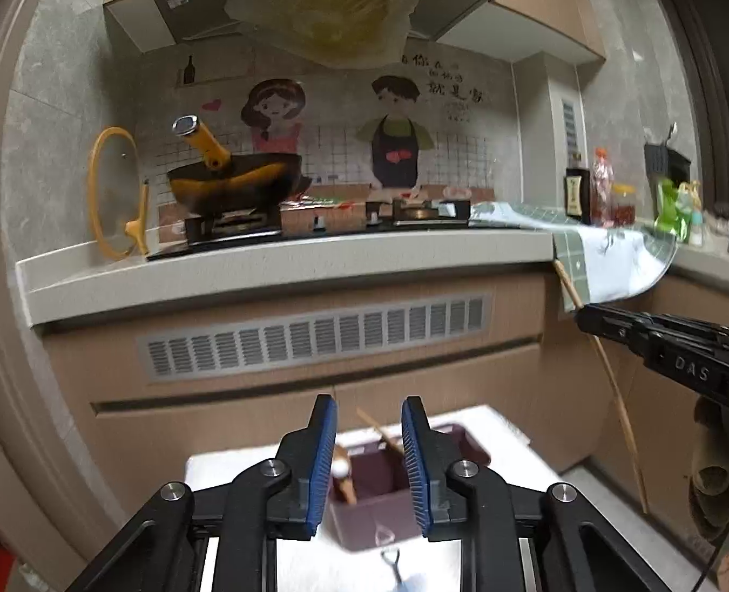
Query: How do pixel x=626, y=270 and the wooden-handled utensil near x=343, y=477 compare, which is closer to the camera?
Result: Should be the wooden-handled utensil near x=343, y=477.
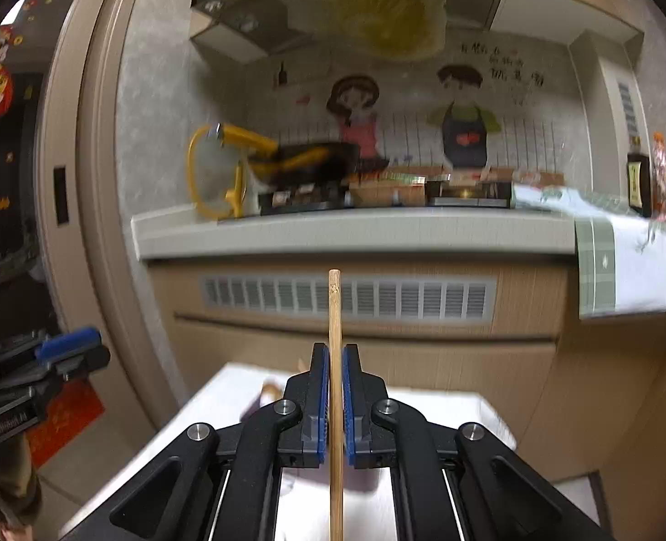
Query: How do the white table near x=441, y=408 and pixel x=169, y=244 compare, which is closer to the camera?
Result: Should be the white table near x=441, y=408.
